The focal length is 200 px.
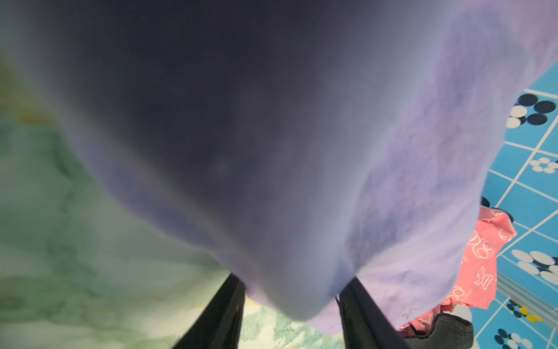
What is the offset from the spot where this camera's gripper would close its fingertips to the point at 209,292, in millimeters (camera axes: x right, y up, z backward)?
(-39, -9, -3)

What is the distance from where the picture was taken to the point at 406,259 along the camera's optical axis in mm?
98

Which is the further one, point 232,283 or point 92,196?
point 232,283

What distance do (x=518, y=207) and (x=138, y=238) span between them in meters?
0.759

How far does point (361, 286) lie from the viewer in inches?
3.02

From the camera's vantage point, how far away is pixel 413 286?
11.6cm

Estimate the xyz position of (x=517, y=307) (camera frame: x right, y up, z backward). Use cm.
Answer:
(73.1, -43.8, -62.6)

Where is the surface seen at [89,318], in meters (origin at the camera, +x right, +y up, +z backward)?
(-0.068, -0.049, -0.066)

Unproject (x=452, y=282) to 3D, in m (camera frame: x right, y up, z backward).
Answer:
(0.108, -0.075, -0.130)

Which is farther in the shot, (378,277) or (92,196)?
(378,277)

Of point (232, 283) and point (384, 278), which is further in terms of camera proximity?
point (384, 278)

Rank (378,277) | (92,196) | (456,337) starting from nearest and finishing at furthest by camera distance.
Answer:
1. (92,196)
2. (378,277)
3. (456,337)

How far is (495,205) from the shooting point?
21.02 inches

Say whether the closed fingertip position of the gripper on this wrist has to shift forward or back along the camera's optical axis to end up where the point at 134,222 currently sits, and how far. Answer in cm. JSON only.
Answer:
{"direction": "back", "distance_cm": 3.2}

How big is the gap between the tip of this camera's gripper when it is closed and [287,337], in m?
0.138

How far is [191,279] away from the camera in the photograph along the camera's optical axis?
8.6 centimetres

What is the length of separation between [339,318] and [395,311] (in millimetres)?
45

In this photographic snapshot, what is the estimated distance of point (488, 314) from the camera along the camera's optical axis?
0.637 metres

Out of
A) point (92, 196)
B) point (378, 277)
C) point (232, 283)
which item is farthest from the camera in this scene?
point (378, 277)

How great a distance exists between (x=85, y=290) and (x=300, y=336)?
20.8cm

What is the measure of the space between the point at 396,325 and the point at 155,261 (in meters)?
0.151

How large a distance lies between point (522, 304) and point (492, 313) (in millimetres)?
91

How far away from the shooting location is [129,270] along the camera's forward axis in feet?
0.221

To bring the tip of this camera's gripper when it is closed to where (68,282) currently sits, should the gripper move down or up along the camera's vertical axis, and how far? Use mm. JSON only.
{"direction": "up", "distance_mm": 18}

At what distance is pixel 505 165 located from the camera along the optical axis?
0.456 metres

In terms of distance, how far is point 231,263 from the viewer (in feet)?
0.235

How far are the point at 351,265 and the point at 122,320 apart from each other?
9.1 centimetres
